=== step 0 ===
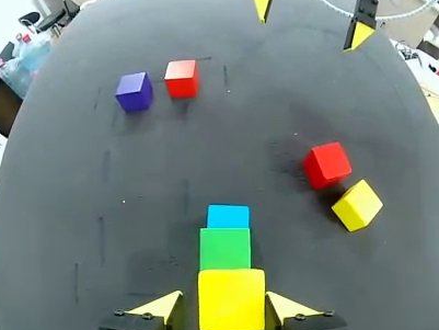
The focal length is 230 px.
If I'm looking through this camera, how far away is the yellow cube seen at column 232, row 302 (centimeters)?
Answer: Approximately 8.9cm.
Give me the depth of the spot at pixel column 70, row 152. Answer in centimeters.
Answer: Approximately 23.3cm.
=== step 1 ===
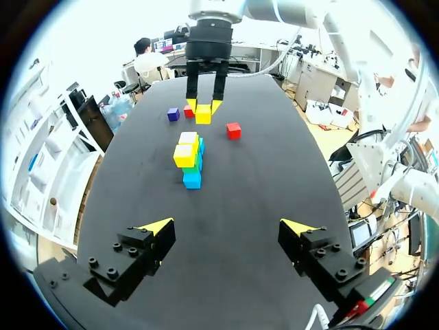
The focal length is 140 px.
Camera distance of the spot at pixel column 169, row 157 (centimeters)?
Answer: Approximately 34.7cm.
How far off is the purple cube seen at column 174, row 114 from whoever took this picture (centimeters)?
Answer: Approximately 41.4cm.
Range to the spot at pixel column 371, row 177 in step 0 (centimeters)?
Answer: Approximately 20.8cm.
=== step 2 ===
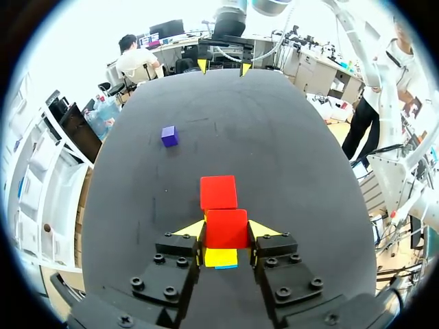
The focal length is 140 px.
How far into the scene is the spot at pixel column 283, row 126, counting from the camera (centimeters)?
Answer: Approximately 33.9cm.
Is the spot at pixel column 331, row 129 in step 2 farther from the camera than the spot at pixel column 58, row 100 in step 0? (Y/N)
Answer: Y.
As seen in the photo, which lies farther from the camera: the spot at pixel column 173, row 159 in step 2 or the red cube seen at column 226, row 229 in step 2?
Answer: The spot at pixel column 173, row 159 in step 2.
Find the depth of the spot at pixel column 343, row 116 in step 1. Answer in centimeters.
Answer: Approximately 151.1cm.
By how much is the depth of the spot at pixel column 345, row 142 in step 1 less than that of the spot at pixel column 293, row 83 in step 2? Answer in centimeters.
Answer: 24.9cm.
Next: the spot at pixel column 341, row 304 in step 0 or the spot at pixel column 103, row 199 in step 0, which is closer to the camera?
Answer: The spot at pixel column 341, row 304 in step 0.
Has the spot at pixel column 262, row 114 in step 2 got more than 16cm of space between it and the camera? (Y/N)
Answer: Y.
